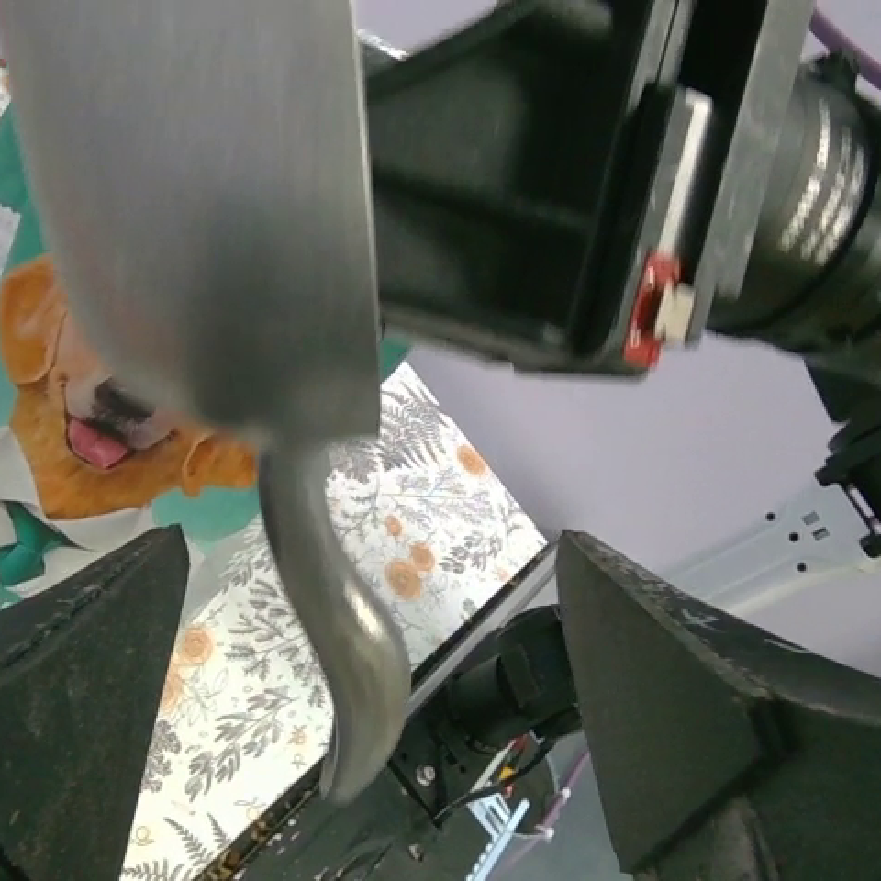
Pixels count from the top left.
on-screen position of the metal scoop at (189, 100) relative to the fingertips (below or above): above
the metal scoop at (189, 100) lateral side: left
